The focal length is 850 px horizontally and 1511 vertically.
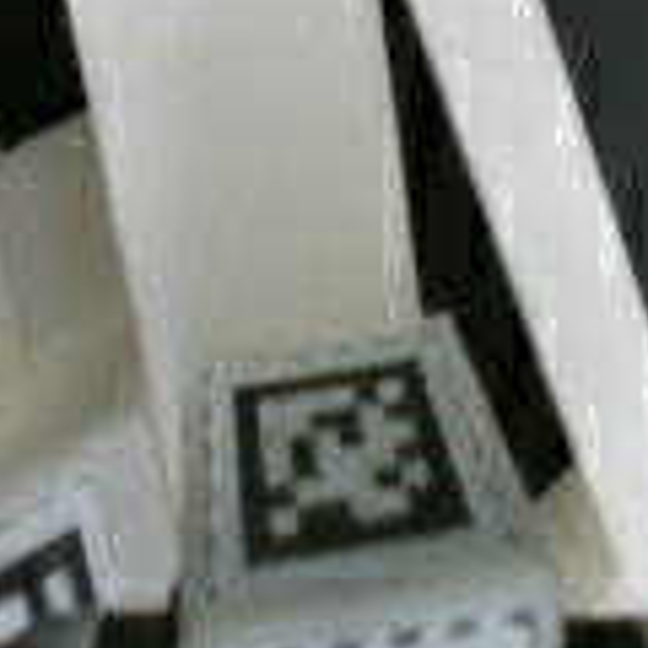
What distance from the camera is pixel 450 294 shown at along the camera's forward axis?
20.4 centimetres

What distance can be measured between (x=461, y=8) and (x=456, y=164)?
0.039 meters

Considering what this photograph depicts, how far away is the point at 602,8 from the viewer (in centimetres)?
19.3

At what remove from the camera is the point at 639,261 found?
208mm

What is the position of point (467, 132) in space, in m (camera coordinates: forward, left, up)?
(0.168, -0.028, 0.021)

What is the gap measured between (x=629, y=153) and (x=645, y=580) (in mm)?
55

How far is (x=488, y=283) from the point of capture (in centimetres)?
20.4

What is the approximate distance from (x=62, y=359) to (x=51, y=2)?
0.045 m

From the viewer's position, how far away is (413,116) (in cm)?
19.4

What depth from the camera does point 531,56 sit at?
0.164m

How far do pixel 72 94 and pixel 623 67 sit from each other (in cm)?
12.6

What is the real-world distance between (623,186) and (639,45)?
19 mm

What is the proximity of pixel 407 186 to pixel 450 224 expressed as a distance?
0.038 feet

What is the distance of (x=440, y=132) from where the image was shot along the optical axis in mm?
195

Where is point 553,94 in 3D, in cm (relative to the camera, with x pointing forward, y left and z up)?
(16.7, -4.5, 2.5)

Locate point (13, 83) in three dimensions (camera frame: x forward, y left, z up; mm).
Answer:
(186, 69, 30)

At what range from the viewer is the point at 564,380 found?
7.19 inches

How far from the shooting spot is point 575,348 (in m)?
0.181
